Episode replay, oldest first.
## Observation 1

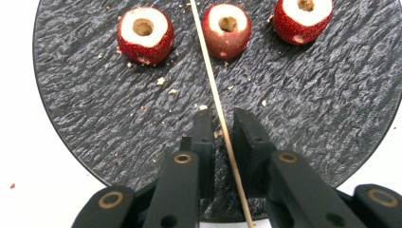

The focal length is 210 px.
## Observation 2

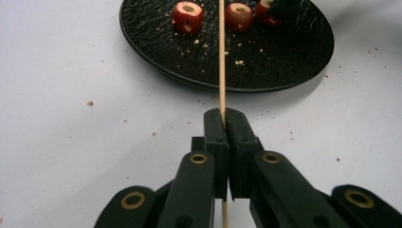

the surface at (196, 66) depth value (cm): 16.8
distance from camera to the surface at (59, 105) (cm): 15.5
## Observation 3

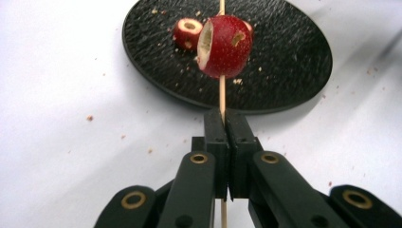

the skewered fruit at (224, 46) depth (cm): 8.2
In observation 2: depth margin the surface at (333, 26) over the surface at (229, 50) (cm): 6.0
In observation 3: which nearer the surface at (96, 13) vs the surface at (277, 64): surface at (277, 64)
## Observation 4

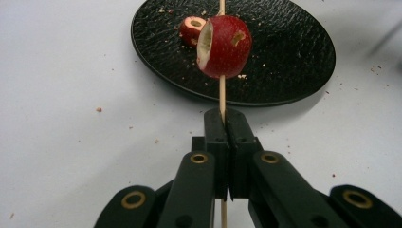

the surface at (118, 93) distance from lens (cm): 18.0
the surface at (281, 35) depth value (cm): 23.5
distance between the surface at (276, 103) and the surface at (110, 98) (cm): 13.7
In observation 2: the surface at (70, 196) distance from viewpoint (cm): 12.1
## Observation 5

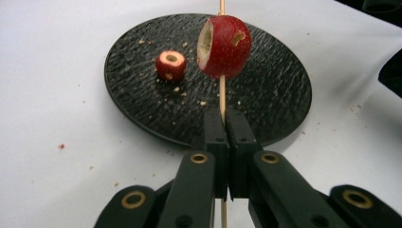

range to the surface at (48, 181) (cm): 14.4
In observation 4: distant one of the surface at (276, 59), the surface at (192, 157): surface at (276, 59)
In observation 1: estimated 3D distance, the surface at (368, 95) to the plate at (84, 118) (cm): 15.4
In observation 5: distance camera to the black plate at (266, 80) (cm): 22.4
